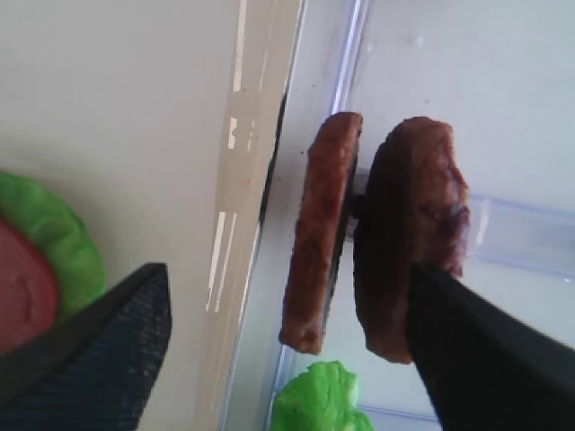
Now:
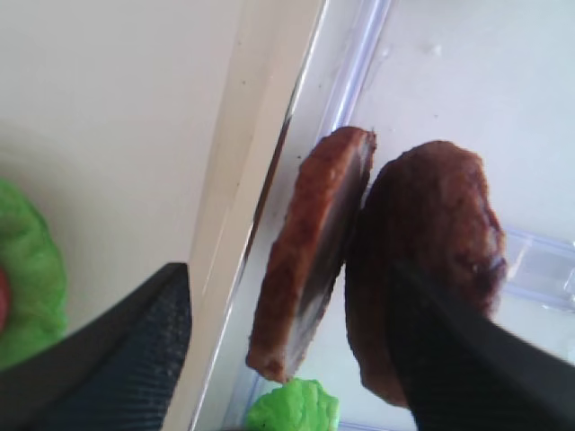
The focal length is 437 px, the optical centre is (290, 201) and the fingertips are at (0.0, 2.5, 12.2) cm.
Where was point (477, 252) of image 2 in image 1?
[438, 202]
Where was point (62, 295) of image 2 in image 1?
[101, 289]
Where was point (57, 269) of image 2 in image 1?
[96, 266]
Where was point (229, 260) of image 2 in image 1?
[245, 249]
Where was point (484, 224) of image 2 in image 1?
[446, 179]
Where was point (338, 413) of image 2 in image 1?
[355, 385]
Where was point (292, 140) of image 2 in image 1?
[292, 137]
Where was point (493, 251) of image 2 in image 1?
[454, 201]
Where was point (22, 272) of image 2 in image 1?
[67, 270]
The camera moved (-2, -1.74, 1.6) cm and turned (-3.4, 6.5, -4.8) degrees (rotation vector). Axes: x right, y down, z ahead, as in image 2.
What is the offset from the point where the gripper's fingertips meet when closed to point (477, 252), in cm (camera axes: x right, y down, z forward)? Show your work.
Match in image 1: (438, 202)
Lens distortion: small
Without the rotation = (438, 202) rotated by (3.4, -6.5, 4.8) degrees = (385, 186)
Parallax in x = 385 - 477 = -92 px
Pixels from centre = 385 - 290 = 95 px
Depth = (focal length * move right - pixels from centre * move ahead) / parallax = (437 * (-2) - 95 * 1.6) / (-92) = (-874 - 152) / (-92) = -1026 / (-92) = 11.2 cm
Right of the camera = (x - centre x) * depth / focal length = (477 - 290) * 11.2 / 437 = 4.8 cm
Down from the camera = (y - centre y) * depth / focal length = (252 - 201) * 11.2 / 437 = 1.3 cm
From the fingertips = (right, down, depth) - fingertips = (4.8, 1.3, 11.2) - (0.0, 2.5, 12.2) = (4.8, -1.2, -1.0) cm
Between the fingers? maybe
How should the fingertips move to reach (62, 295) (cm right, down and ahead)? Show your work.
Match in image 1: (101, 289)
Lens distortion: small
Without the rotation = (101, 289) rotated by (3.4, -6.5, 4.8) degrees = (35, 248)
Parallax in y = 248 - 295 = -47 px
Pixels from centre = 248 - 201 = 47 px
Depth = (focal length * move down - pixels from centre * move ahead) / parallax = (437 * (-1.74) - 47 * 1.6) / (-47) = (-760.38 - 75.2) / (-47) = -835.58 / (-47) = 17.8 cm
Right of the camera = (x - centre x) * depth / focal length = (62 - 290) * 17.8 / 437 = -9.3 cm
Down from the camera = (y - centre y) * depth / focal length = (295 - 201) * 17.8 / 437 = 3.8 cm
From the fingertips = (right, down, depth) - fingertips = (-9.3, 3.8, 17.8) - (0.0, 2.5, 12.2) = (-9.3, 1.3, 5.6) cm
Between the fingers? no
